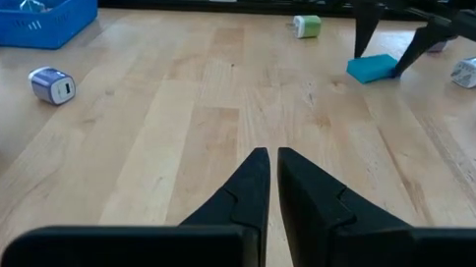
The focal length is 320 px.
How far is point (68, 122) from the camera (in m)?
0.31
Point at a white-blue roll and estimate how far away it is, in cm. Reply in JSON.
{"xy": [472, 72], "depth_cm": 37.1}
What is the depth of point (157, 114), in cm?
32.6
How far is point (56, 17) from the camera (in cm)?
41.0
